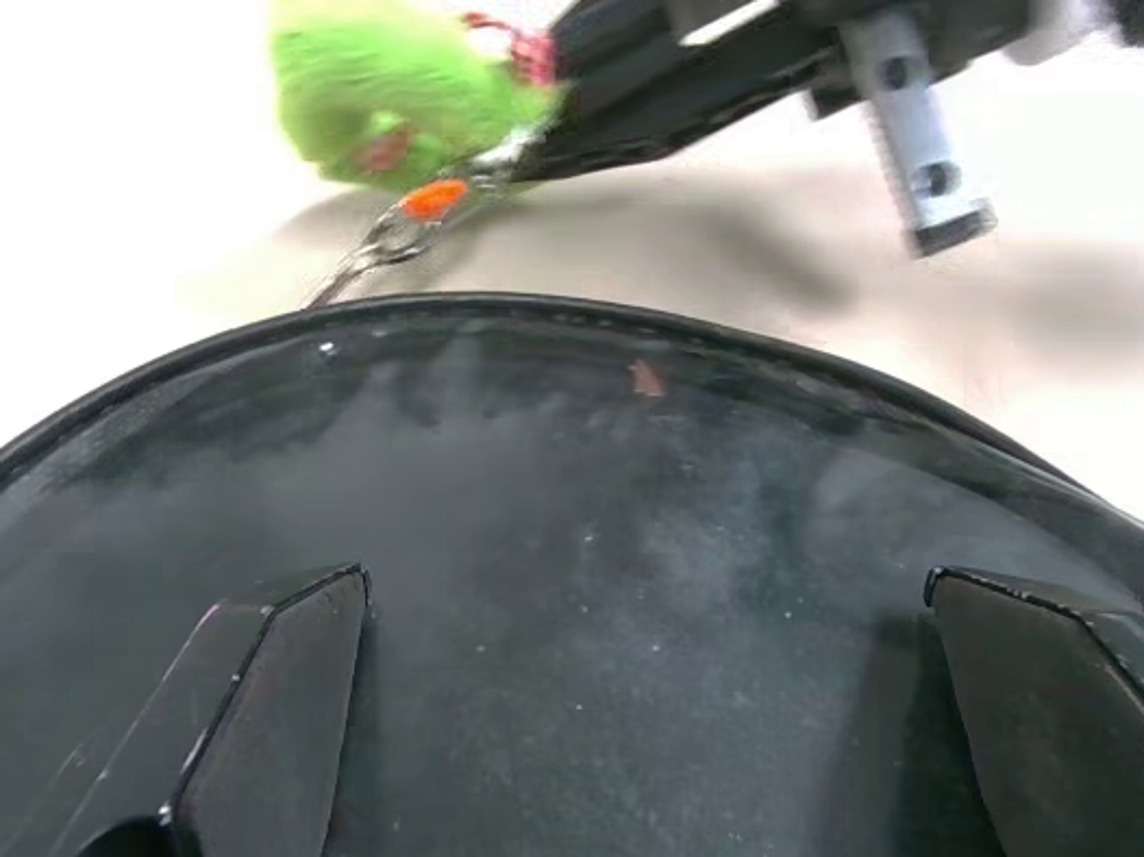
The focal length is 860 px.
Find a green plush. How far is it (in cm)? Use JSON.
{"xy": [375, 70], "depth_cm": 16.0}
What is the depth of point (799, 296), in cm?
17.0
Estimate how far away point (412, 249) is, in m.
0.179
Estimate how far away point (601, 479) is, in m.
0.126
